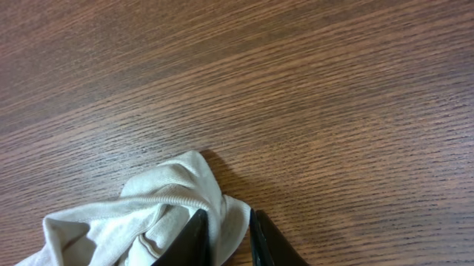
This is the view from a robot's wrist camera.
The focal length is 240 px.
vertical aim offset for the cloth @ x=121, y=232, gripper frame ... 2.6cm down
fingertip-to-cloth lateral offset ... 5.8cm left
the cloth forward separation from the jaw tips along the gripper's pointing direction ... 1.7cm
